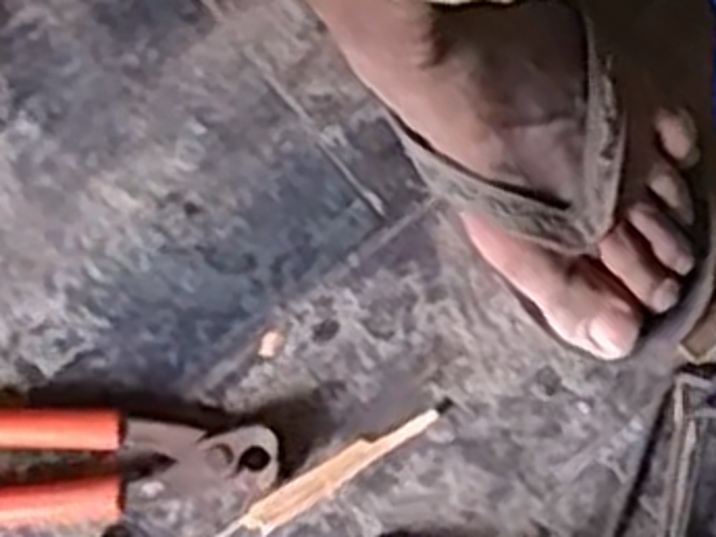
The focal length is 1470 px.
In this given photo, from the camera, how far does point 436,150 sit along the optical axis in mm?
615

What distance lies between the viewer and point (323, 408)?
0.659 metres

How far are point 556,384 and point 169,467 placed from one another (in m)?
0.171

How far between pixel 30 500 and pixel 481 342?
20.6 centimetres

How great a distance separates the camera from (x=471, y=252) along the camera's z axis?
0.659 meters

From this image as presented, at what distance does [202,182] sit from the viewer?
2.239ft

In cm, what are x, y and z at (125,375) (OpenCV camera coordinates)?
(-10.2, 4.7, 67.1)

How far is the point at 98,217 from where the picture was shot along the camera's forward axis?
2.243ft

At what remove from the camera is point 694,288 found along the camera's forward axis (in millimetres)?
637

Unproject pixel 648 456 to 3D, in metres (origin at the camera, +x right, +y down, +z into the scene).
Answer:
(0.128, 0.083, 0.643)

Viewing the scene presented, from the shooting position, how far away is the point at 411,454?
653mm

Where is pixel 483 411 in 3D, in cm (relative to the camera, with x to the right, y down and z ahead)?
(5.6, 6.3, 65.3)

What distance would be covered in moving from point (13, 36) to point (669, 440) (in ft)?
1.162

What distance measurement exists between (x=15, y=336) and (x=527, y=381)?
0.752 feet

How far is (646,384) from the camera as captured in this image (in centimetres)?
64.3

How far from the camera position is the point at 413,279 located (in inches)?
26.12

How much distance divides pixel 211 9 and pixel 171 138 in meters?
0.064

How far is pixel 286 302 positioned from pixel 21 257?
0.400 ft
